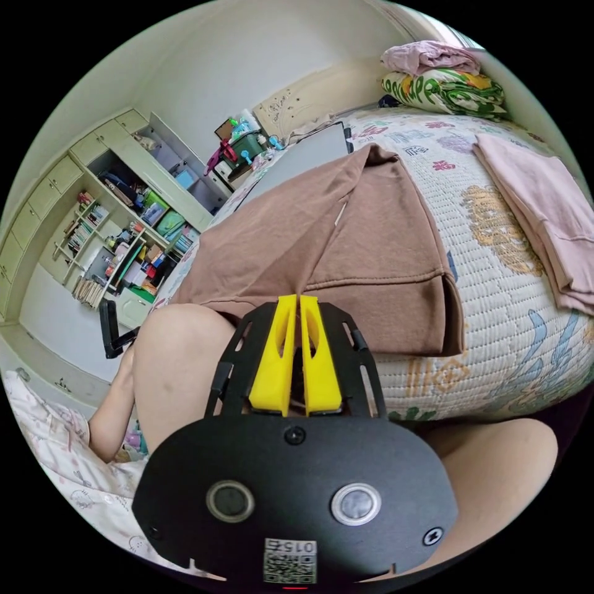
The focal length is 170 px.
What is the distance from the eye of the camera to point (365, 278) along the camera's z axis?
244 mm

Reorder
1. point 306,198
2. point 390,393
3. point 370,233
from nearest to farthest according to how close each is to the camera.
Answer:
point 390,393
point 370,233
point 306,198

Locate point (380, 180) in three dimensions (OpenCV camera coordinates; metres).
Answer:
(0.233, -0.346, 0.388)

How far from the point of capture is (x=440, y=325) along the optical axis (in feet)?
0.548

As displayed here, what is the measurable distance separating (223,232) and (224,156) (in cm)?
347.1

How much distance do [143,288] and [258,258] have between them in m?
4.195

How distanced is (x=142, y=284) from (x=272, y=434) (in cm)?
456.2

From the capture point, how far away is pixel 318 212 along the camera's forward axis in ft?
1.339

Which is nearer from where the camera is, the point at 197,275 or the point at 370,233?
the point at 370,233

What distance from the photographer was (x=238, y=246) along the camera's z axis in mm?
518

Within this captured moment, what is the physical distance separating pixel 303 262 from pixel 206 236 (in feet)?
2.206

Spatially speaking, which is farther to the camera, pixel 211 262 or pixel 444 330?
pixel 211 262

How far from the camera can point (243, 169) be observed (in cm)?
262.7

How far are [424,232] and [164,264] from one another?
4.365 m

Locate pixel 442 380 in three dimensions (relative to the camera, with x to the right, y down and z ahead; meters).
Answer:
(0.201, 0.106, 0.178)

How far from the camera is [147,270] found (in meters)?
3.091

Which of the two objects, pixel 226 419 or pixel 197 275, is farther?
pixel 197 275

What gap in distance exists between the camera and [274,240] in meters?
0.442

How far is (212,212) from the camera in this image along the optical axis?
4.170m

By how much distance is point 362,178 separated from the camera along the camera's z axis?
42.3 centimetres

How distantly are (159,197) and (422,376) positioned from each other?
16.019ft

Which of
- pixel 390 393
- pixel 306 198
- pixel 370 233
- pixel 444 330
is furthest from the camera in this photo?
pixel 306 198

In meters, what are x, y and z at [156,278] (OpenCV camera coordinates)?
(-3.363, -0.586, 3.332)
